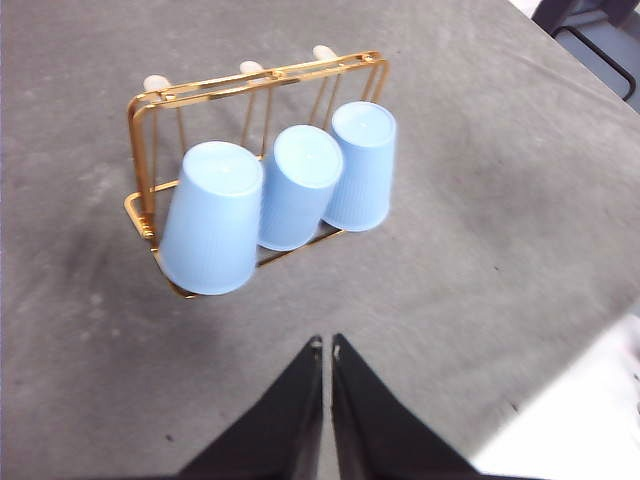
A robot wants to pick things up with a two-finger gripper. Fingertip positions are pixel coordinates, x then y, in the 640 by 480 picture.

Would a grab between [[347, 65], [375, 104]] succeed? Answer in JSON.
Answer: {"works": false, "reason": "off_balance"}

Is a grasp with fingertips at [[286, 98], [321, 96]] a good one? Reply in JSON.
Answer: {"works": false, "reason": "too_narrow"}

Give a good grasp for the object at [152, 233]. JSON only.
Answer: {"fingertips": [[294, 85], [314, 110]]}

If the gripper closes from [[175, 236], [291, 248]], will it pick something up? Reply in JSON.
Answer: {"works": false, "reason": "slips"}

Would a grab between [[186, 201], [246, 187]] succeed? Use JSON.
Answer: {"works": false, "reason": "too_narrow"}

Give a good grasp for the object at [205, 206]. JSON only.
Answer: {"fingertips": [[159, 200], [273, 213]]}

